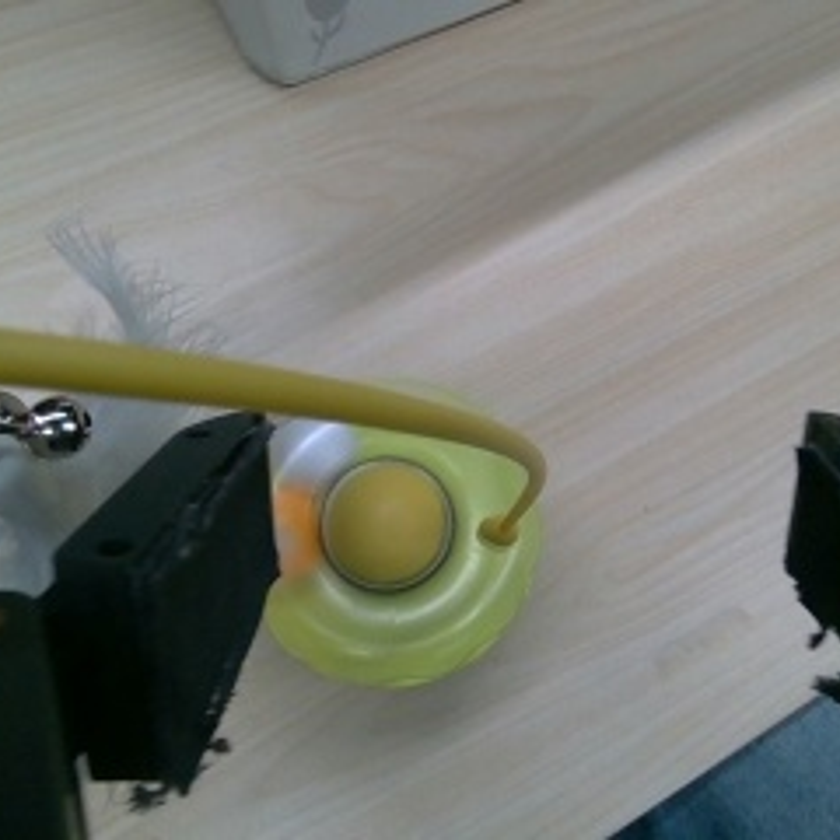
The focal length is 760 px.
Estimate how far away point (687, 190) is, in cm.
30.6
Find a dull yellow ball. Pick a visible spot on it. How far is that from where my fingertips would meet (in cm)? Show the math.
Where the fingertips would meet: at (530, 470), depth ≈ 11.4 cm
Dull yellow ball: at (390, 523), depth ≈ 20.5 cm
Ahead = object depth - fingertip depth = 20.5 - 11.4 = 9.1 cm
Right of the fingertips ≈ -3.0 cm
Down from the fingertips ≈ 2.0 cm
Distance = sqrt(ahead^2 + right^2 + down^2) = sqrt(9.1^2 + (-3.0)^2 + 2.0^2) = 9.8 cm
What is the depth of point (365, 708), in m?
0.251
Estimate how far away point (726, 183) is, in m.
0.309
